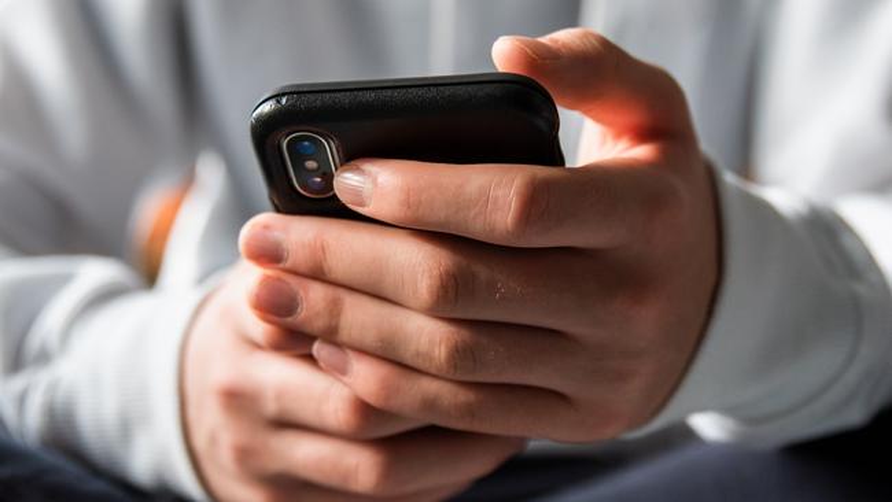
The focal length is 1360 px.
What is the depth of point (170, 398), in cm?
42.8
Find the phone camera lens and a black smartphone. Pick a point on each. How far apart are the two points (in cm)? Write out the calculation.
Phone camera lens: pixel (310, 163), depth: about 34.4 cm
Black smartphone: pixel (397, 130), depth: about 32.7 cm
Offset across the image: about 2.3 cm
Depth offset = 34.4 - 32.7 = 1.7 cm
Distance = sqrt(offset across the image^2 + depth offset^2) = sqrt(2.3^2 + 1.7^2) = 2.9 cm
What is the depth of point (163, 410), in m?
0.431
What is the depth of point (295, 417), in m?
0.396
